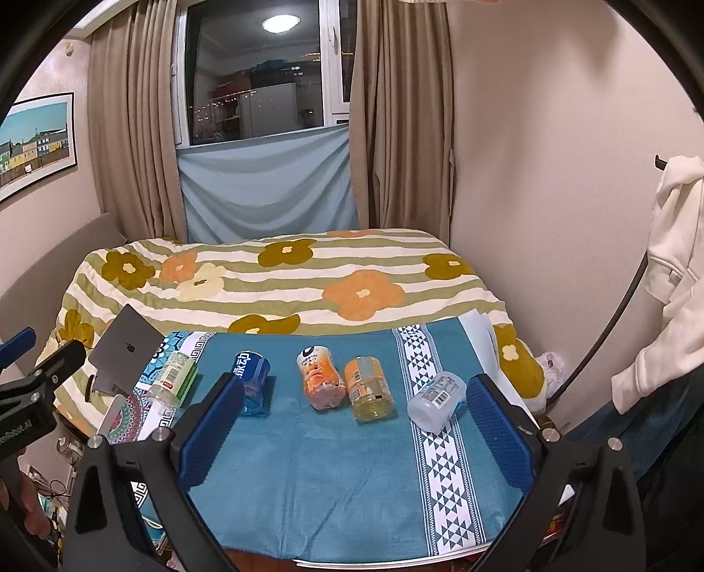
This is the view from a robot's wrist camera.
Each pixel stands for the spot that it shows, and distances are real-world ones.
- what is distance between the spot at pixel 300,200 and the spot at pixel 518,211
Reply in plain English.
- The Euclidean distance from the spot at pixel 300,200 to the spot at pixel 518,211 measures 121 cm.
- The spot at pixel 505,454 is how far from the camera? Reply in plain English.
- The image puts the spot at pixel 505,454 at a depth of 7 cm.
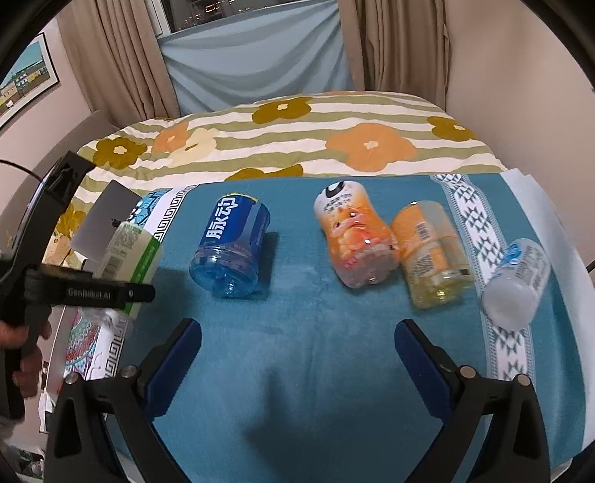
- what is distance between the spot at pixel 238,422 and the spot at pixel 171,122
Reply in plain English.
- The Euclidean distance from the spot at pixel 238,422 to the spot at pixel 171,122 measures 146 cm.
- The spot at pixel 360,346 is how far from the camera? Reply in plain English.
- The image puts the spot at pixel 360,346 at a depth of 18 cm.
